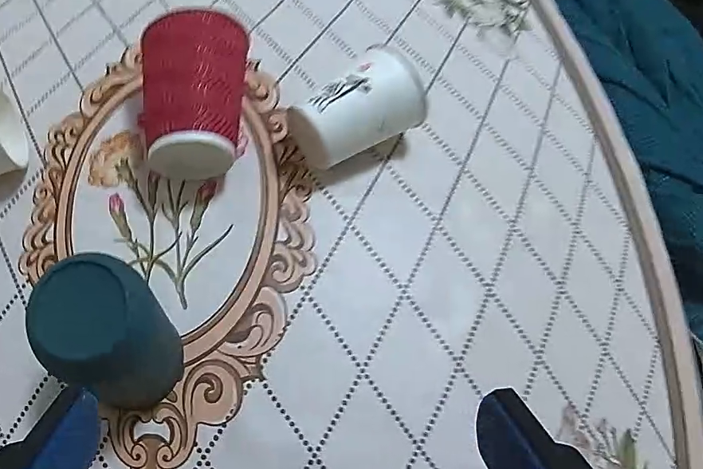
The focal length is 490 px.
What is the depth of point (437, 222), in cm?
36.8
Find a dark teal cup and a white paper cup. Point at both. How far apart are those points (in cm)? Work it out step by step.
Dark teal cup: at (97, 327), depth ≈ 20.9 cm
White paper cup: at (376, 100), depth ≈ 33.8 cm
Difference in the image plane ≈ 20.8 cm
Depth difference = 33.8 - 20.9 = 12.9 cm
Total distance = √(difference in the image plane² + depth difference²) = √(20.8² + 12.9²) = 24.5 cm
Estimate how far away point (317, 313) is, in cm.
33.2
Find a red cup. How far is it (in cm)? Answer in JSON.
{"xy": [194, 50], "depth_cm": 32.7}
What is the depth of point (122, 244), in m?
0.342
